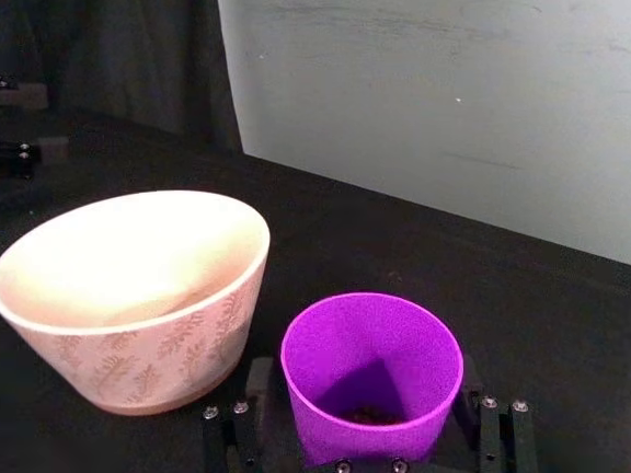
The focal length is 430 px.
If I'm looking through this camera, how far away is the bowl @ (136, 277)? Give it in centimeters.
Approx. 28.0 cm
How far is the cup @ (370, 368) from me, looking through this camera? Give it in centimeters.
Approx. 16.4 cm
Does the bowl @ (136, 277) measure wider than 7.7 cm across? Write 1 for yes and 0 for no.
1
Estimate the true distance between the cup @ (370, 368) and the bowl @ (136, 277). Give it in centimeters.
Approx. 18.4 cm
